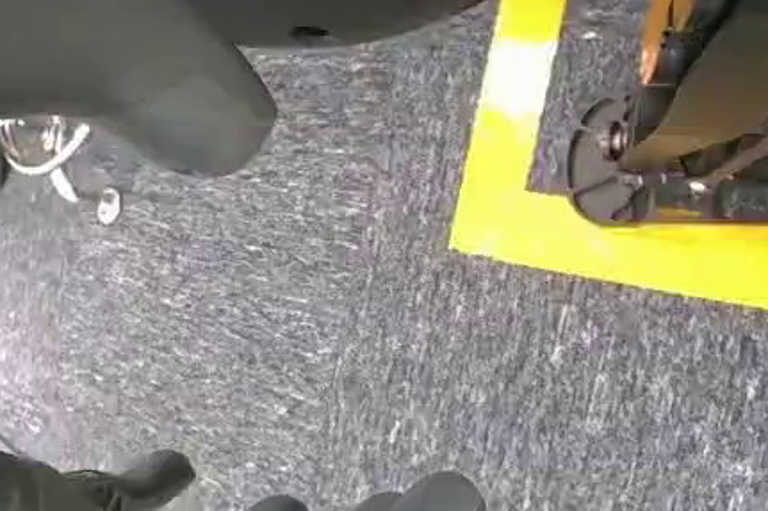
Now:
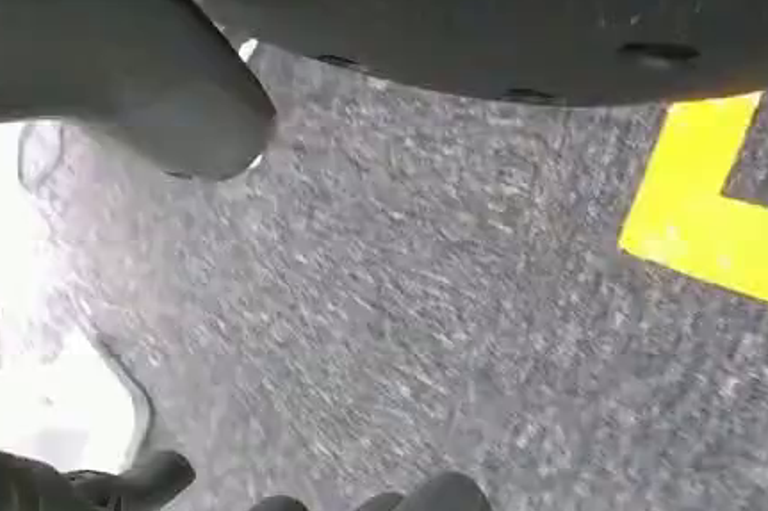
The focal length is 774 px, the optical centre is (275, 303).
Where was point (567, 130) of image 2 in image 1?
[393, 151]
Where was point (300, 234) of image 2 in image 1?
[165, 279]
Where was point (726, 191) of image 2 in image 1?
[529, 187]
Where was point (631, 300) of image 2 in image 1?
[467, 292]
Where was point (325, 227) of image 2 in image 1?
[188, 268]
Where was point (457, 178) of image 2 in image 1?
[303, 207]
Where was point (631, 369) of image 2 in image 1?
[476, 353]
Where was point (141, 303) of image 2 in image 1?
[15, 371]
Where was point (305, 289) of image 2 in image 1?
[176, 330]
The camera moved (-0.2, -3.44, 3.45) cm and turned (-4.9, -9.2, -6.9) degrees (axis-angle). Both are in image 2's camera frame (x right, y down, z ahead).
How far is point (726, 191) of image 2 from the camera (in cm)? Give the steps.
Same point in image 1: (529, 187)
Lens distortion: small
Without the rotation = (529, 187) rotated by (4.9, 9.2, 6.9) degrees = (699, 150)
Parallax in y = 150 - 191 = -41 px
Pixels from centre = 150 - 303 = -153 px
Depth = (focal length · move down - pixels from centre · move ahead) / parallax = (774 · (-3.44) - (-153) · 3.45) / (-41) = (-2662.56 - (-527.85)) / (-41) = -2134.71 / (-41) = 52.1 cm
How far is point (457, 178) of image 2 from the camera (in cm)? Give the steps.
Same point in image 1: (303, 207)
Lens distortion: small
Without the rotation = (303, 207) rotated by (4.9, 9.2, 6.9) degrees = (446, 148)
Parallax in y = 148 - 178 = -30 px
Pixels from centre = 148 - 303 = -155 px
Depth = (focal length · move down - pixels from centre · move ahead) / parallax = (774 · (-3.44) - (-155) · 3.45) / (-30) = (-2662.56 - (-534.75)) / (-30) = -2127.81 / (-30) = 70.9 cm
